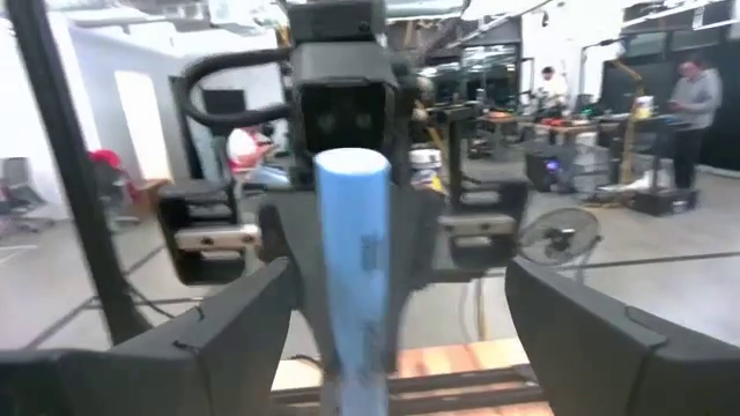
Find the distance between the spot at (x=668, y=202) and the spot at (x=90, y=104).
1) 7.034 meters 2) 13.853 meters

1

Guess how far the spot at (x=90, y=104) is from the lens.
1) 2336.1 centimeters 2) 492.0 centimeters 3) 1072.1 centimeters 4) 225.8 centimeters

2

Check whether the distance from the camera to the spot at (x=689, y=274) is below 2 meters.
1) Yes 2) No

2

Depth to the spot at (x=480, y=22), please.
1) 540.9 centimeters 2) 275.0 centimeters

1

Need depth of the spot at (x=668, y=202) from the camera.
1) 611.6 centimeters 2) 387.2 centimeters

2

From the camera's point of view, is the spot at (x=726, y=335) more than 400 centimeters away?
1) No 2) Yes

1

